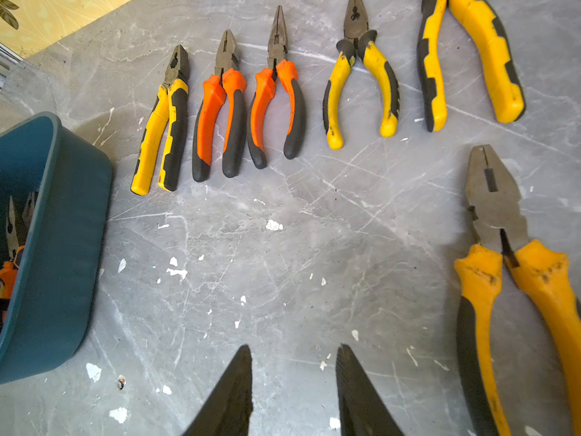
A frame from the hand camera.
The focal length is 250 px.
<question>How much more must the gripper move forward for its fingers to be level with the dark teal plastic storage box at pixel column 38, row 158? Give it in millimeters. No need to be exact. Just the number.</question>
<answer>230</answer>
<question>What lateral and vertical jog brings the TCP onto the line toward the dark teal plastic storage box? Give it in millimeters. No need to be exact. Just the number. Positive means left and up.</question>
<answer>(+306, +18)</answer>
<question>State the lateral offset of the yellow-and-black pliers at pixel column 357, row 43 with respect to the gripper tips. Give it in millimeters. No need to be exact. Just the number. Use signs: + is left.</question>
<answer>-56</answer>
